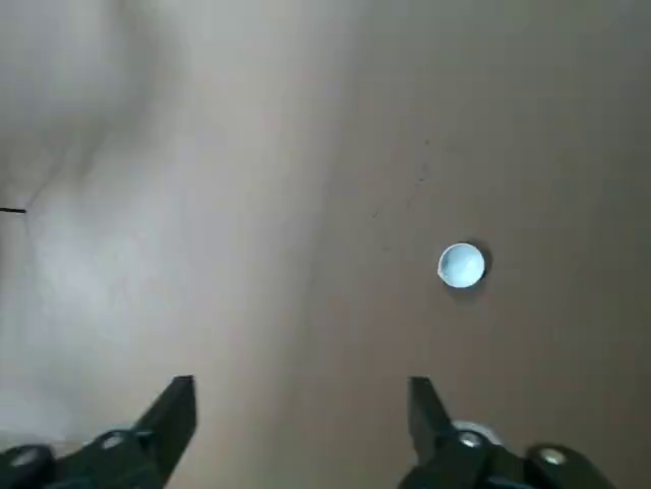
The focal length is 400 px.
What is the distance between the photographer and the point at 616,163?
1.900ft

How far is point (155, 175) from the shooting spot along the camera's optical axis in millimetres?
605

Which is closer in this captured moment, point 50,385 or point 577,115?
point 577,115

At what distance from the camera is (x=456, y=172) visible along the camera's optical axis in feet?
1.93

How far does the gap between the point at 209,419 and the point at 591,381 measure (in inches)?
24.18

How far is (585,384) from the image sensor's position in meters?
0.61

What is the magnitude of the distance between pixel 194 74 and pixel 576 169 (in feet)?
1.93

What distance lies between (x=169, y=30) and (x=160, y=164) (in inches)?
7.80

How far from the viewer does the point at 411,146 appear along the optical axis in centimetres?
58.7

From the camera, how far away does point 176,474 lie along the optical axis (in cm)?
65.5

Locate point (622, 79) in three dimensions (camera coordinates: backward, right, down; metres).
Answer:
(-0.567, 0.428, -0.241)

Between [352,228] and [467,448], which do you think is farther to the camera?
[352,228]

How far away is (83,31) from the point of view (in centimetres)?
58.5

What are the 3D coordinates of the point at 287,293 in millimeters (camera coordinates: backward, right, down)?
(-617, -62, 74)

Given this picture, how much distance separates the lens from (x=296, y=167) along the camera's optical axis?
0.60 m

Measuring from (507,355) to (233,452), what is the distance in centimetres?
47.1

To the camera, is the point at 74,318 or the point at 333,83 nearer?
the point at 333,83

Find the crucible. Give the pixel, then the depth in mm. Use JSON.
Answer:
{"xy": [463, 266], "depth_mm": 594}
